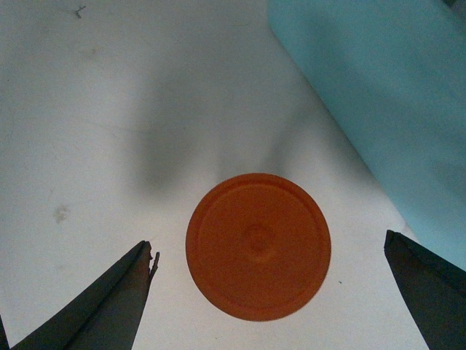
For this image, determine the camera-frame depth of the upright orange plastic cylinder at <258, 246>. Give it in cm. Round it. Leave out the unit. 9
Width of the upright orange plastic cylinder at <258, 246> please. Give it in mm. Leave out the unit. 47
